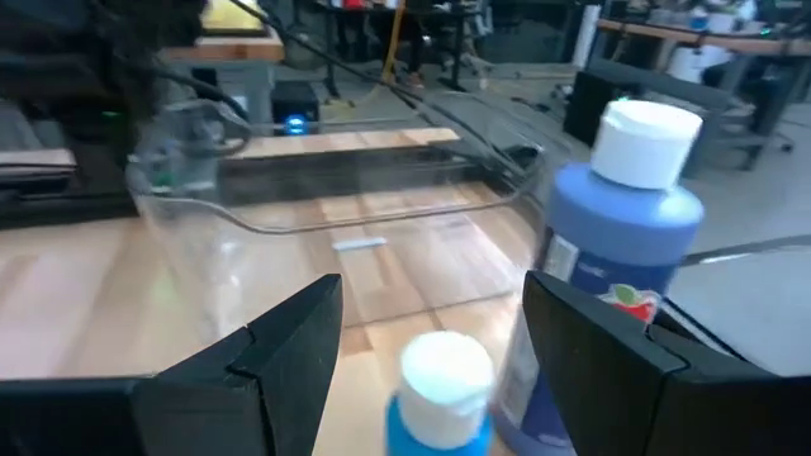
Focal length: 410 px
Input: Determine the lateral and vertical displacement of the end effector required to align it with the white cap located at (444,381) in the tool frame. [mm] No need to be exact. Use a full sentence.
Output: For a straight-on approach to the white cap located at (444,381), shift the end effector 1 millimeter right and 26 millimeters down.
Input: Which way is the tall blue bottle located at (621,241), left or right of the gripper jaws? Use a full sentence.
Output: To line up with the tall blue bottle located at (621,241), the gripper must shift right.
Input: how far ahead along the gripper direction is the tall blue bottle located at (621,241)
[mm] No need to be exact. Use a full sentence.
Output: Along the gripper's pointing direction, the tall blue bottle located at (621,241) lies ahead of the fingertips by 25 millimeters.
